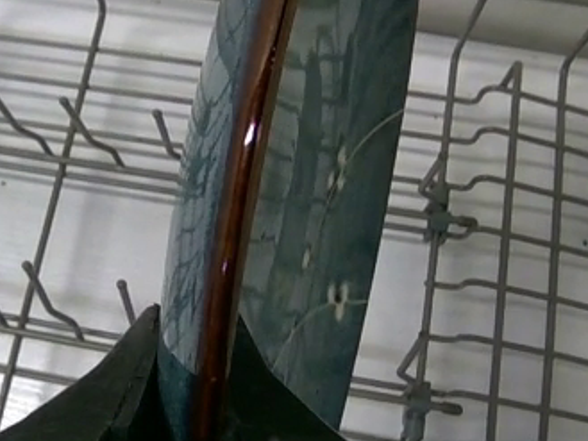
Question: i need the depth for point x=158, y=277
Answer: 40.2 centimetres

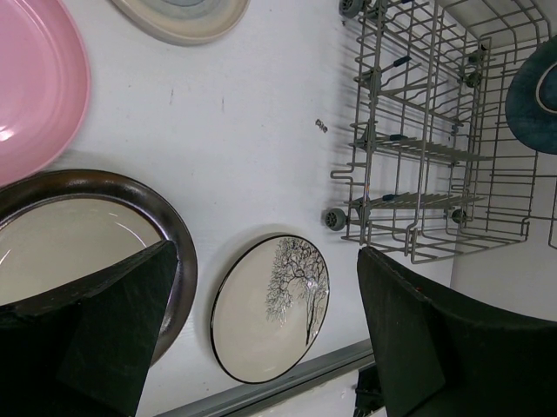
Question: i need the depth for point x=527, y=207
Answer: 76.4 centimetres

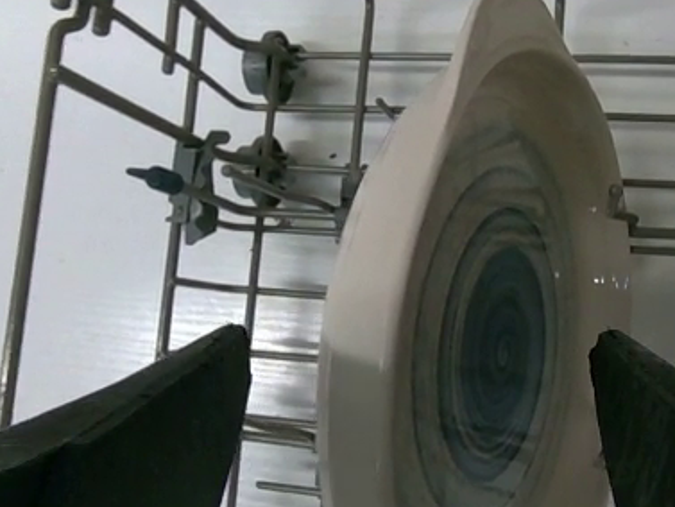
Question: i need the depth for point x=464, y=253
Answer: 17.9 centimetres

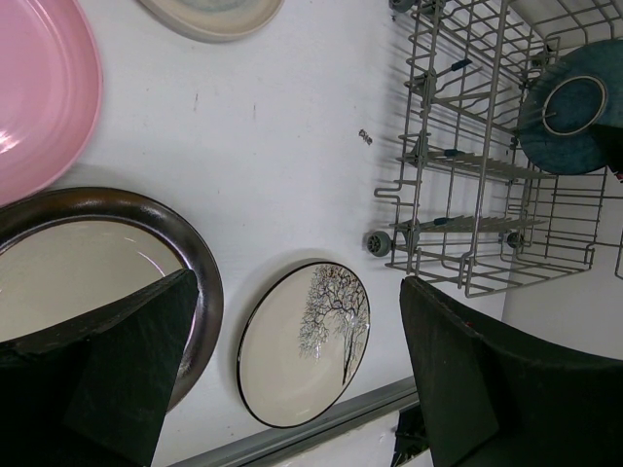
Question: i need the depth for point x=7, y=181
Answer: 26.7 centimetres

